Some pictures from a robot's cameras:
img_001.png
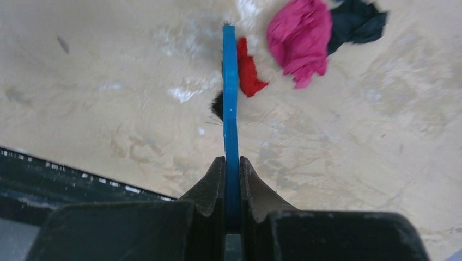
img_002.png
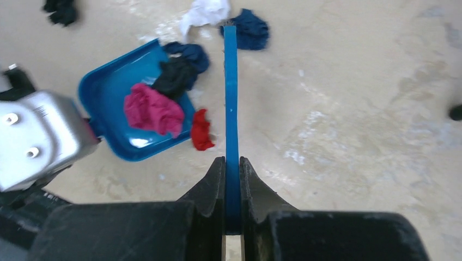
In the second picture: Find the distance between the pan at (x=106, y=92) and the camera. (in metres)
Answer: Maybe 0.294 meters.
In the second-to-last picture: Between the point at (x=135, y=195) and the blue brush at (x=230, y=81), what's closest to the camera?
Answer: Pretty sure it's the blue brush at (x=230, y=81).
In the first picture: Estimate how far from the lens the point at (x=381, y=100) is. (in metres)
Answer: Approximately 0.259 meters.
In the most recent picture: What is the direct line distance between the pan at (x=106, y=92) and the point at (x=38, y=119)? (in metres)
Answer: roughly 0.185 meters
